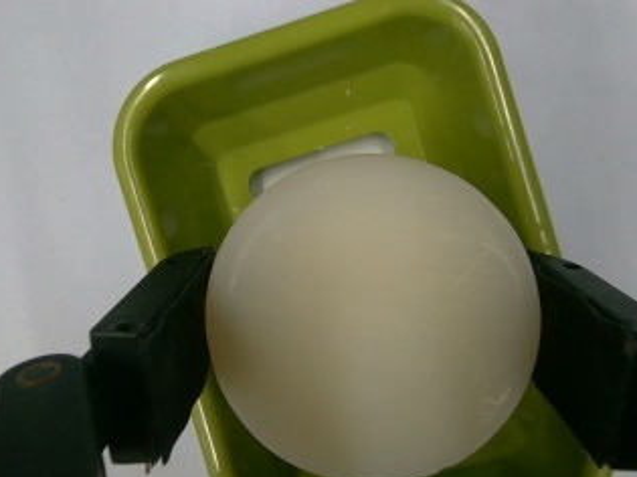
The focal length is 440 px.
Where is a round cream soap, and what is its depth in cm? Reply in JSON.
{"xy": [373, 304], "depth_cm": 7.4}
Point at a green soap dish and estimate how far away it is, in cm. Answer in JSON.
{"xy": [379, 69], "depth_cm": 11.6}
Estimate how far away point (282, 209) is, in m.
0.077
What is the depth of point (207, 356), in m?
0.086
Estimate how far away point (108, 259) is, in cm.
14.2
